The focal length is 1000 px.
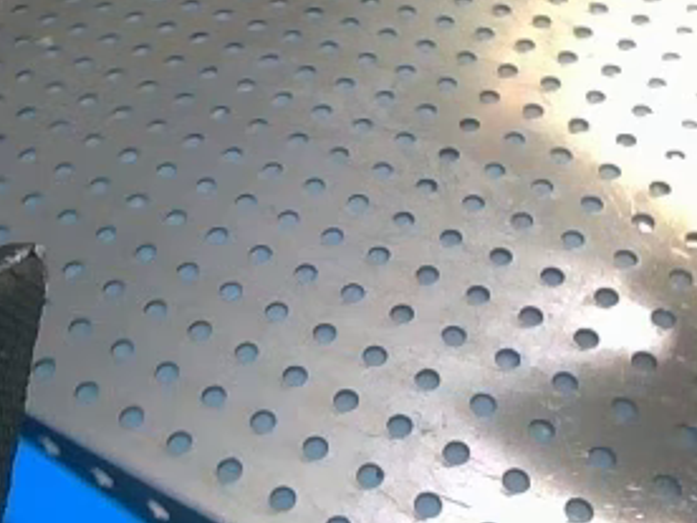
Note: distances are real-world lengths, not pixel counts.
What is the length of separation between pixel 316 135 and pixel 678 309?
117 millimetres

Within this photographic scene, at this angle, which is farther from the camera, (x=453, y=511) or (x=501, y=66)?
(x=501, y=66)

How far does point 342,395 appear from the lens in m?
0.248

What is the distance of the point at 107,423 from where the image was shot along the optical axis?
24.4 cm

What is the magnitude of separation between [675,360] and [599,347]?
0.058 feet

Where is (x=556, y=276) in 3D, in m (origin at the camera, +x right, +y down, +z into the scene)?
(0.055, 0.004, 0.268)

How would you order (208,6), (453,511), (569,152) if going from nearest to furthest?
(453,511) < (569,152) < (208,6)

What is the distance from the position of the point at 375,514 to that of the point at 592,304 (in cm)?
8.0

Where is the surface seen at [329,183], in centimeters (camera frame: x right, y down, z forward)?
(-0.6, -2.3, 29.3)

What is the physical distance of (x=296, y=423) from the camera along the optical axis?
0.243 m

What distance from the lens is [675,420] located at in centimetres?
23.6

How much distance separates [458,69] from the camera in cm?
32.3

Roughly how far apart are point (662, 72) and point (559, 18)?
0.041m

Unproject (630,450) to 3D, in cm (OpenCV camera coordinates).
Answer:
(6.4, 4.3, 23.2)

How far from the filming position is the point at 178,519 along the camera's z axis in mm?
211

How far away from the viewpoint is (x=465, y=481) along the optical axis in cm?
23.0

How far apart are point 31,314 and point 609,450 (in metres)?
0.168

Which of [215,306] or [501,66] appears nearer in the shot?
[215,306]

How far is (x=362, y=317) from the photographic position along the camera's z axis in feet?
0.857

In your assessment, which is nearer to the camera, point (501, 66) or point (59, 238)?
point (59, 238)

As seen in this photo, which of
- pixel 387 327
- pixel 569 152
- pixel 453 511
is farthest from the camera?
pixel 569 152

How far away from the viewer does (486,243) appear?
27.5 cm

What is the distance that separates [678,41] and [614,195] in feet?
0.248
